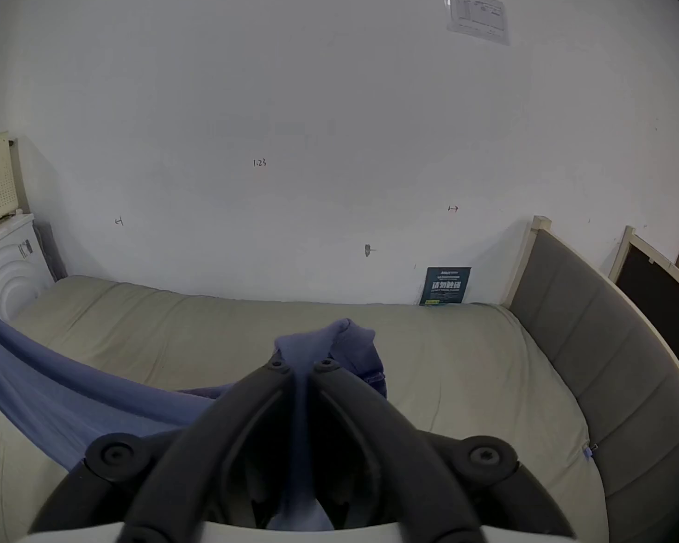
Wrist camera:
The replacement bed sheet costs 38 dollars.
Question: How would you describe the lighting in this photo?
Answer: The lighting is rather dim and subdued, with the corners of the photo appearing darker.

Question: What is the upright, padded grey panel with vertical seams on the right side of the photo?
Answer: It appears to be the upholstered headboard of the bed.

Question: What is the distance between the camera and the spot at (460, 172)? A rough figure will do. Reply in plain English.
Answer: I'd estimate 73 cm.

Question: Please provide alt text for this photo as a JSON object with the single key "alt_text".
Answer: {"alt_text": "A black robotic gripper holds a piece of blue fabric in front of a bed with a pale greenish-beige cover, set against a plain white wall."}

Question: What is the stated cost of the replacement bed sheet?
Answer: 38 dollars

